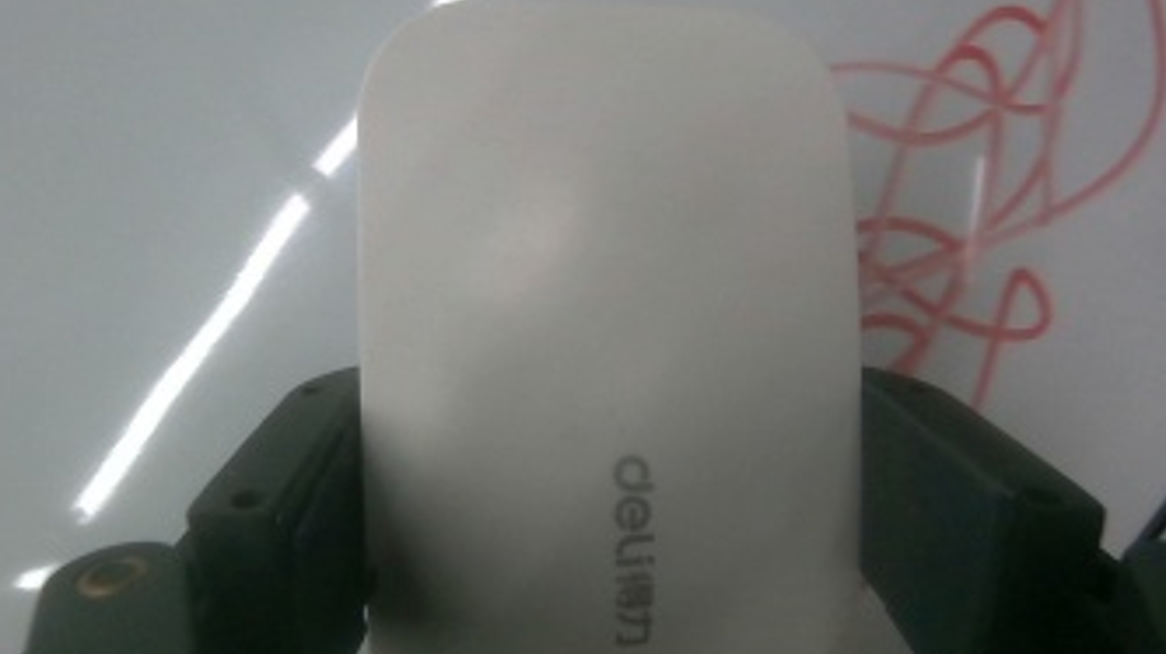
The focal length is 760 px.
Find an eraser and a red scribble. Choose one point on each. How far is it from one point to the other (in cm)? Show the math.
Eraser: pixel (607, 386), depth ≈ 8.6 cm
Red scribble: pixel (1003, 176), depth ≈ 12.4 cm
Gap across the image ≈ 7.7 cm
Depth gap = 12.4 - 8.6 = 3.8 cm
Distance = sqrt(gap across the image^2 + depth gap^2) = sqrt(7.7^2 + 3.8^2) = 8.6 cm
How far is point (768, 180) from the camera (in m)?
0.09
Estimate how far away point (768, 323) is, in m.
0.09
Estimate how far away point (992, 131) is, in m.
0.12
